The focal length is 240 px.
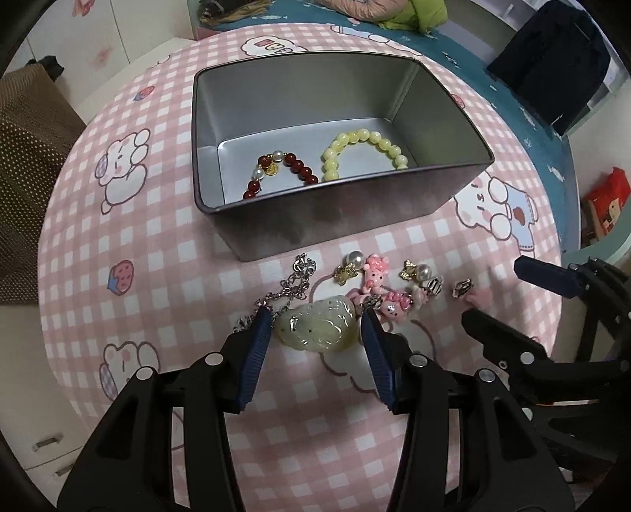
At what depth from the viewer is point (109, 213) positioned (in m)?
0.132

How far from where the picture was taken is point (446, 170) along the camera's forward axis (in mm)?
90

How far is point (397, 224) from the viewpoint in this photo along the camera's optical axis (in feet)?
0.504

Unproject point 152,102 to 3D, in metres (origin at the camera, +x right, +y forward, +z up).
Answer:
(-0.162, 0.164, 0.150)

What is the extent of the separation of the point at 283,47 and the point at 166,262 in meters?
0.259

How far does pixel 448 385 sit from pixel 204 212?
0.328 ft

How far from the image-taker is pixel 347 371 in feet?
0.412

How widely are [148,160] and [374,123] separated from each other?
185mm

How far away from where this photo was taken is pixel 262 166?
0.483 ft

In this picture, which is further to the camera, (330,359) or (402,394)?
(330,359)

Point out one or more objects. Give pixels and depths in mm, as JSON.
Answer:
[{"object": "pink bear charms", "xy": [376, 271], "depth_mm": 141}, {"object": "counter", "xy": [158, 275], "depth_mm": 127}, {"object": "pale green stone pendant", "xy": [316, 325], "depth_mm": 126}, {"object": "metal tin", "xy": [342, 212], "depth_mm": 108}]

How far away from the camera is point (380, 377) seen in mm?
80

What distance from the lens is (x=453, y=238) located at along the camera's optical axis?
6.16 inches

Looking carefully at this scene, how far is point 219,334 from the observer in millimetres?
123

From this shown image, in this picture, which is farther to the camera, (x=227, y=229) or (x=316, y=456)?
(x=316, y=456)

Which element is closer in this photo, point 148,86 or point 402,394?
point 402,394

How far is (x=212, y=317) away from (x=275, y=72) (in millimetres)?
146

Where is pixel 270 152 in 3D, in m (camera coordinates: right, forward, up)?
(-0.031, 0.156, 0.070)
